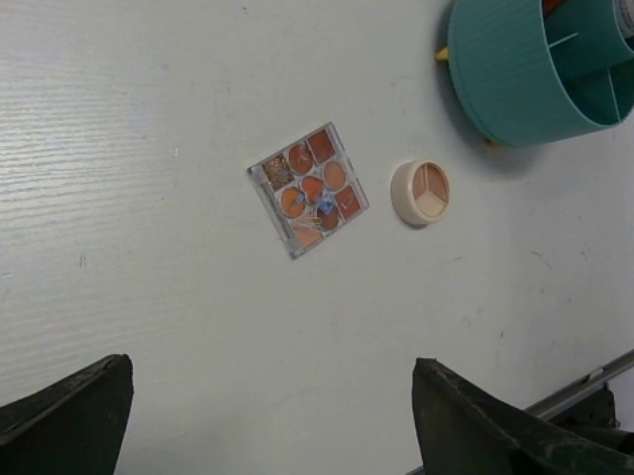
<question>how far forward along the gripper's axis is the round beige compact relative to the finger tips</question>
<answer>0.242m or so.</answer>
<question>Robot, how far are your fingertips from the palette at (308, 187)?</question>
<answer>Close to 0.226m.</answer>
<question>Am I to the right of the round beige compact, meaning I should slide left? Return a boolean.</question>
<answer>False</answer>
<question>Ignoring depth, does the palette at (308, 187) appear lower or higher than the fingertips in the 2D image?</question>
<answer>The palette at (308, 187) is higher in the 2D image.</answer>
